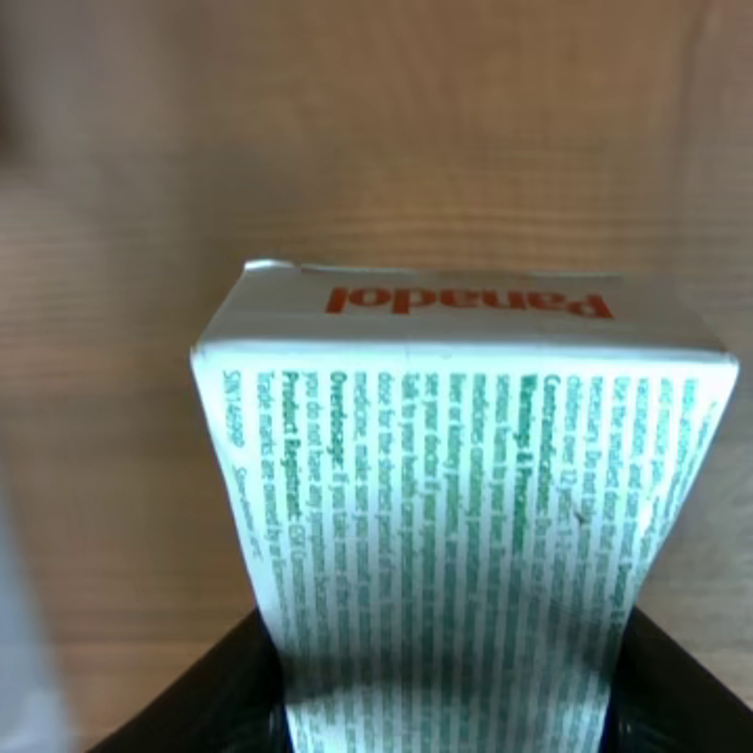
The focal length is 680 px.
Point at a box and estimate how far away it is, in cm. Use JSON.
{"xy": [465, 417], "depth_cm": 6.2}
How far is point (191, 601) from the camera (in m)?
0.195
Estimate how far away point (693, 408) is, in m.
0.063
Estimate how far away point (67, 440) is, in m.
0.175
